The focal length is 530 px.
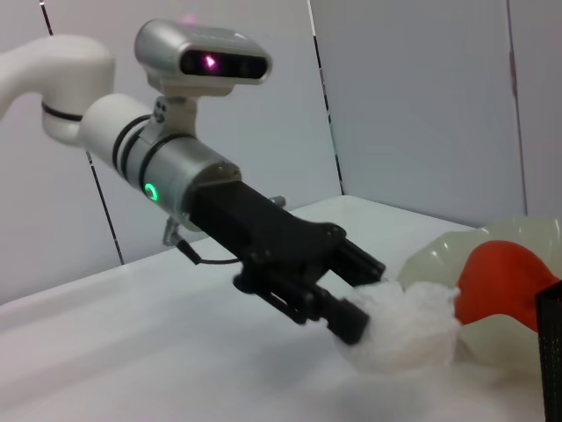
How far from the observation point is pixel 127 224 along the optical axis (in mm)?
859

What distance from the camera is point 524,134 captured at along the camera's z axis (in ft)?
1.910

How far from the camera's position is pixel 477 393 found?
37.8 centimetres

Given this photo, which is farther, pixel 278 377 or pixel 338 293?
pixel 338 293

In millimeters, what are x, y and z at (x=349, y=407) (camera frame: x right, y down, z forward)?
(46, 142, 390)

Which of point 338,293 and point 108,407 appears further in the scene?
point 338,293

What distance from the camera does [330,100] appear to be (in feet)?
3.035

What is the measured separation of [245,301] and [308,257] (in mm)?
301

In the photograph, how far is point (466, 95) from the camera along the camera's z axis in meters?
0.639

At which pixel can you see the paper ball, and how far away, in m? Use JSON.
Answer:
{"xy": [408, 325], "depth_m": 0.304}

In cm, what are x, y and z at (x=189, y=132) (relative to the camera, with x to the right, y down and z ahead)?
(-7.1, -5.9, 39.0)

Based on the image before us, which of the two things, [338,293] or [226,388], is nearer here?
[226,388]

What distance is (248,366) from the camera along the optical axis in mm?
474

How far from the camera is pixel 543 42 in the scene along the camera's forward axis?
52.6cm

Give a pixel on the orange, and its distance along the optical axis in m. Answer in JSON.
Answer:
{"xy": [505, 277], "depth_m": 0.409}

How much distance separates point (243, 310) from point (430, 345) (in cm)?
31.4

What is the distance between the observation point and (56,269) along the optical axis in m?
0.833

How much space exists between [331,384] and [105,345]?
27.7 cm

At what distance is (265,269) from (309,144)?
645mm
